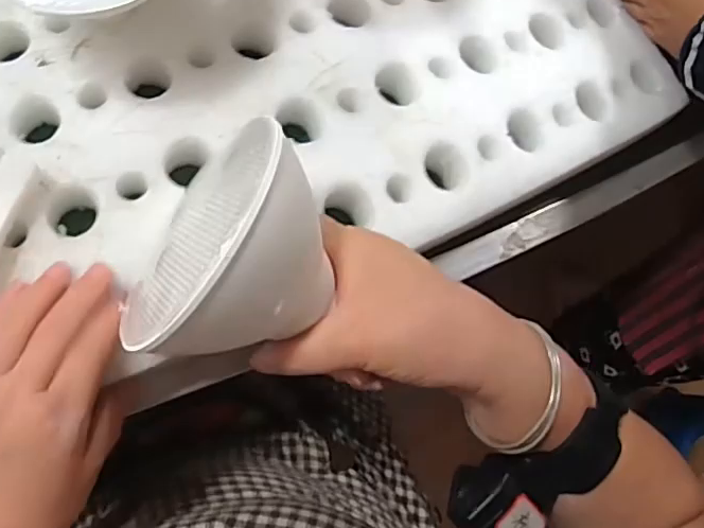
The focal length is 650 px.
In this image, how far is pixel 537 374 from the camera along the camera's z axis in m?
0.289

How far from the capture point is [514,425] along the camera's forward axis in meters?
0.293

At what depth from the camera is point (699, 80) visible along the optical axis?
1.295 ft

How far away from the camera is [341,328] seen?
0.917 feet

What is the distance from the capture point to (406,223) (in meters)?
0.376

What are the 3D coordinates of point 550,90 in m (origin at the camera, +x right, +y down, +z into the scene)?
(0.142, -0.114, 0.424)

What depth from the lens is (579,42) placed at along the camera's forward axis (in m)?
0.447

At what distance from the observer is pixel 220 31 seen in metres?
0.376

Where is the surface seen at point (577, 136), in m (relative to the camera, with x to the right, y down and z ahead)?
(0.160, -0.084, 0.427)

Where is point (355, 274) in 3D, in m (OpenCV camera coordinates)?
(0.002, 0.005, 0.294)

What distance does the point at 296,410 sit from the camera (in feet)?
1.743

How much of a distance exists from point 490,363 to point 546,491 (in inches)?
3.56

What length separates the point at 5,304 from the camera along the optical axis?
0.950 feet
